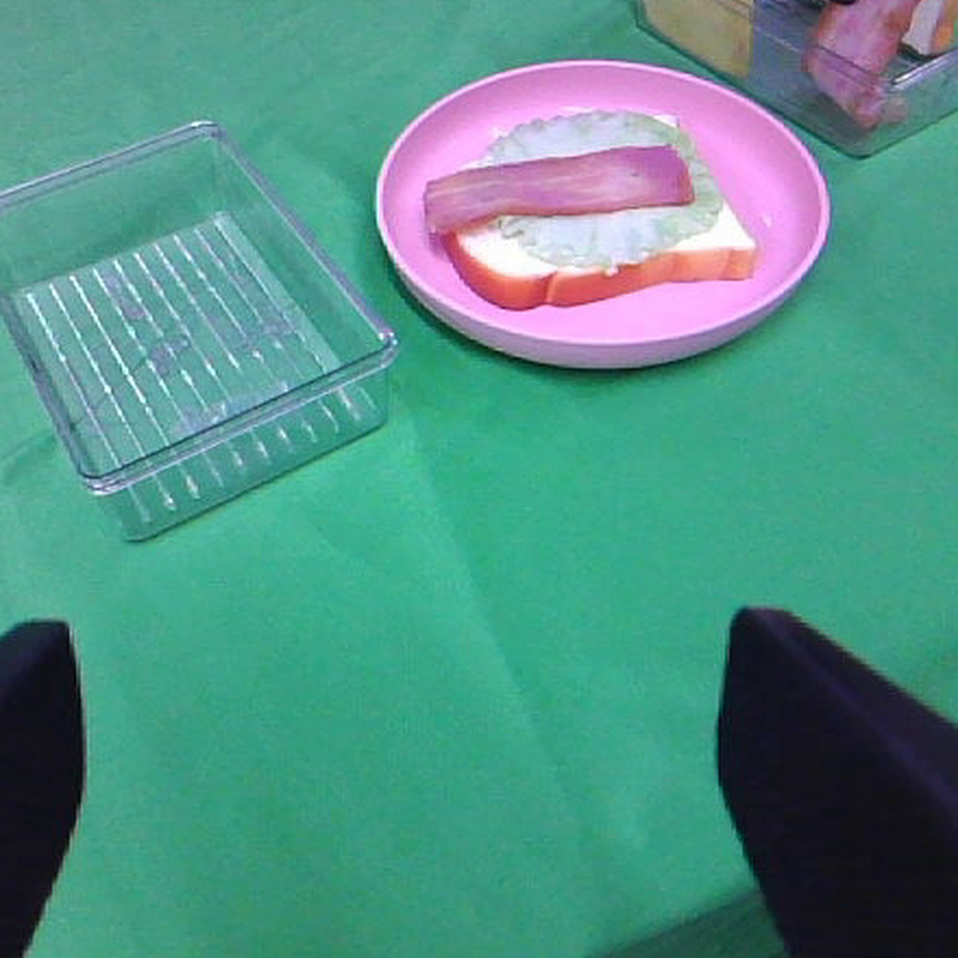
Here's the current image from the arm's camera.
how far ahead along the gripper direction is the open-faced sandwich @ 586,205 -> 15.9 inches or so.
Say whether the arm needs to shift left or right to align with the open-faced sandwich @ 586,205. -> Confirmed: right.
